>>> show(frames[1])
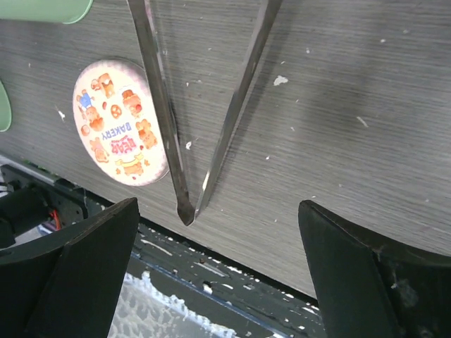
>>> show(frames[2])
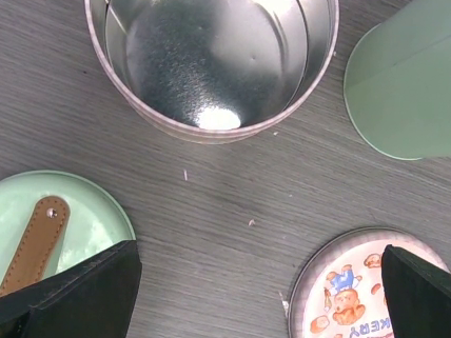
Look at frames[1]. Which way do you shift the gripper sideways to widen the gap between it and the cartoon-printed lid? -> Right.
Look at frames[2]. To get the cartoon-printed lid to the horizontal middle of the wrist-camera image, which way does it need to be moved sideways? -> Left.
